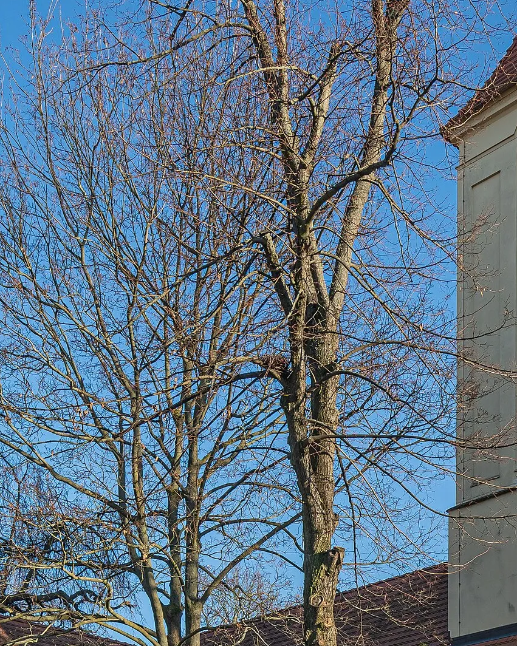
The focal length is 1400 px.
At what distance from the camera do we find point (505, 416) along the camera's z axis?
916 inches

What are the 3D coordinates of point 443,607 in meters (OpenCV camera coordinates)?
(3.28, 5.05, 24.50)

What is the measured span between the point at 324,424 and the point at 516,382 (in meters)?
10.9

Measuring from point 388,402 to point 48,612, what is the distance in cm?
567

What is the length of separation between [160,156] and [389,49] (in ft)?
16.5

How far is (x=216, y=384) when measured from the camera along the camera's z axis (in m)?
13.9

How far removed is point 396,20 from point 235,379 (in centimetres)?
376

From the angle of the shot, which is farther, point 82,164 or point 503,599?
point 503,599

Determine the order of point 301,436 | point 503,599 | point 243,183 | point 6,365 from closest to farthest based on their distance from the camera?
1. point 301,436
2. point 243,183
3. point 6,365
4. point 503,599

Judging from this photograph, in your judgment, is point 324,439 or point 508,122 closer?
point 324,439

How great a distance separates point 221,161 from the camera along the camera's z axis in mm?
17848

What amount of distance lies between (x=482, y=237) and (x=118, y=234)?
8.05 meters

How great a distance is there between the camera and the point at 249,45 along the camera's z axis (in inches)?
573

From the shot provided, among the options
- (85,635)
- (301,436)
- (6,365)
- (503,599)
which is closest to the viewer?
(301,436)

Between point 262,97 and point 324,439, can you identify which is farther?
point 262,97

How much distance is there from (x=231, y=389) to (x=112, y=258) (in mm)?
2335

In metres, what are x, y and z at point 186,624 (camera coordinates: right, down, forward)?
(-1.03, 4.25, 19.57)

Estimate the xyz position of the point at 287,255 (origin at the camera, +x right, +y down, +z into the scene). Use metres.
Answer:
(0.28, -0.65, 13.77)

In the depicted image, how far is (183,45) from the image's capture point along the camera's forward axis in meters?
13.8

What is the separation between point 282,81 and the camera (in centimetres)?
1408

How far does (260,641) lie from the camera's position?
1903cm

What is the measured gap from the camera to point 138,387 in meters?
18.3

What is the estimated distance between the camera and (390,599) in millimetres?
25491
